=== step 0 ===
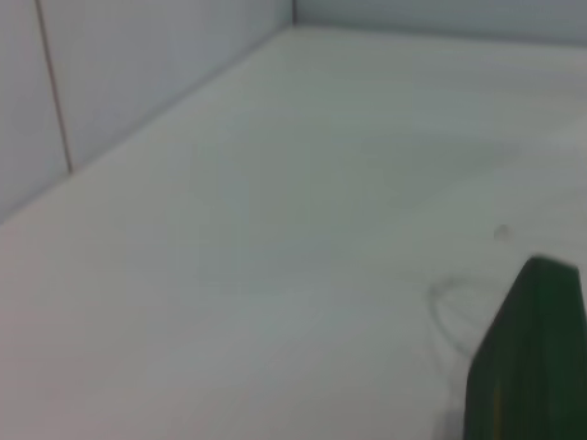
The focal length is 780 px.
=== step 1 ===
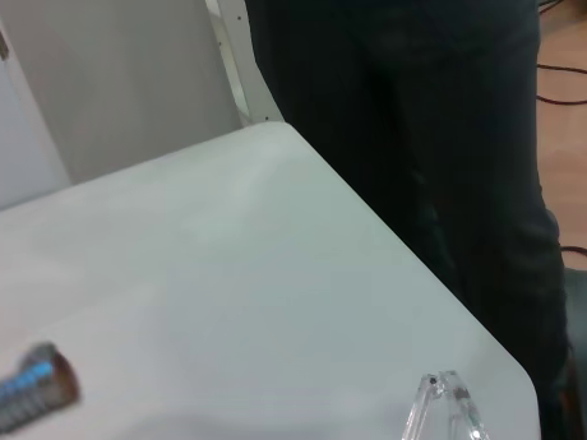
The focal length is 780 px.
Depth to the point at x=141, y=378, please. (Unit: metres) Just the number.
0.422
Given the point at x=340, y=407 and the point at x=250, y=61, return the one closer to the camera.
point at x=340, y=407
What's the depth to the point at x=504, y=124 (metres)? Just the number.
0.849
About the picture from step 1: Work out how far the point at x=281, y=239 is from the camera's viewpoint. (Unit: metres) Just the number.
0.508
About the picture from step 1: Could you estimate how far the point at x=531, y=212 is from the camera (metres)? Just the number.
0.918
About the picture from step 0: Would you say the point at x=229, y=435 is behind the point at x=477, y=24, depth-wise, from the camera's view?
no
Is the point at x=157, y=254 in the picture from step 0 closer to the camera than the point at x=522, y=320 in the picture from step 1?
yes
